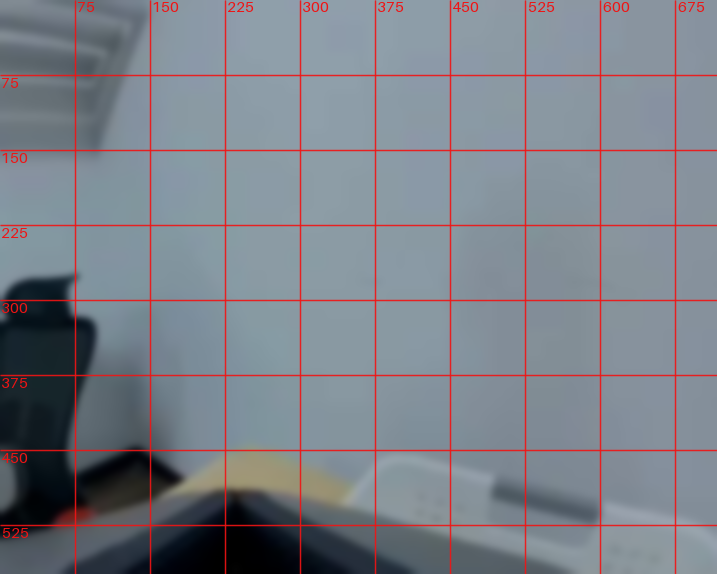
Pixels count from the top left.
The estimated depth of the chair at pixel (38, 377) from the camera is 864 mm.
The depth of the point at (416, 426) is 870 mm.
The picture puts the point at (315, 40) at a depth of 831 mm.
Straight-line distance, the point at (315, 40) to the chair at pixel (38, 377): 1262 mm.
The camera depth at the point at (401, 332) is 858 mm.
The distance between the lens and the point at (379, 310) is 877 mm.
